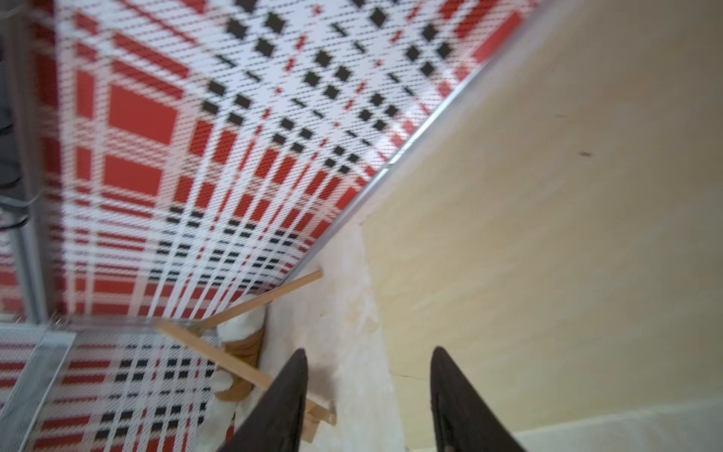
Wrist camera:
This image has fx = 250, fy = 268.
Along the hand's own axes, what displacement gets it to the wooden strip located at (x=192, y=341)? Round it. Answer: Shift 22 cm to the left, 18 cm down and 16 cm forward.
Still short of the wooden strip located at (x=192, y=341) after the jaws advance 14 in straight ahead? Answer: no
